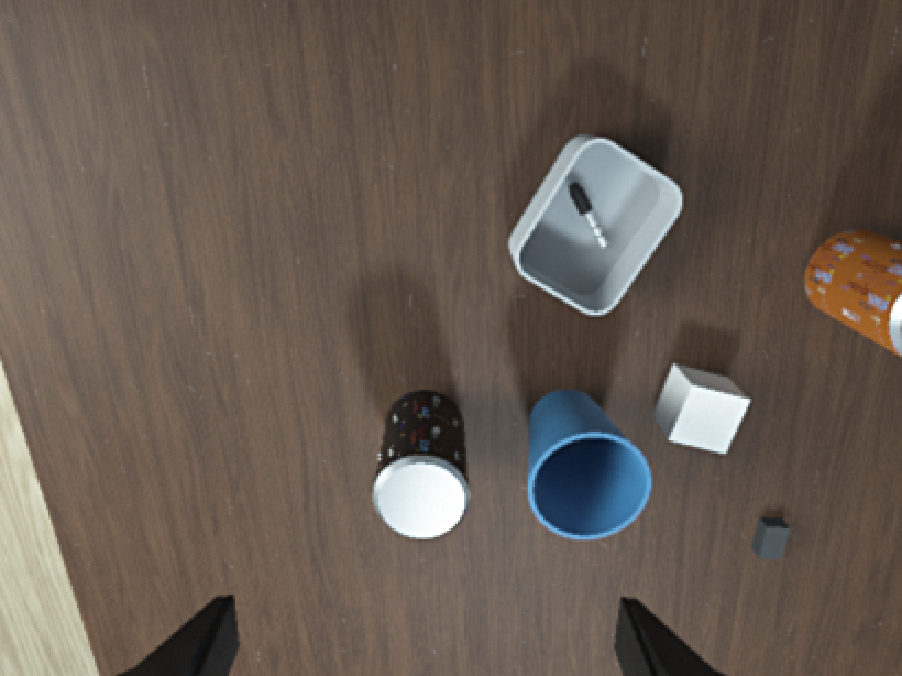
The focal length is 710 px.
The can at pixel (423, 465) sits 47.6 centimeters from the camera.
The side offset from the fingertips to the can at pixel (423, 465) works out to 0.7 centimeters to the left.
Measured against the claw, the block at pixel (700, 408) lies right.
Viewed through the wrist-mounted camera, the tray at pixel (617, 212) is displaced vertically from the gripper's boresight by 5.7 centimeters up.
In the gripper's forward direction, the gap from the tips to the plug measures 37.9 centimeters.
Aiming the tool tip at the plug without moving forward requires 11.2 centimeters to the right and 5.8 centimeters up.
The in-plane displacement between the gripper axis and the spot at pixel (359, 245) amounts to 5.5 centimeters to the left and 3.2 centimeters up.
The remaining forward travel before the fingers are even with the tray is 39.0 centimeters.
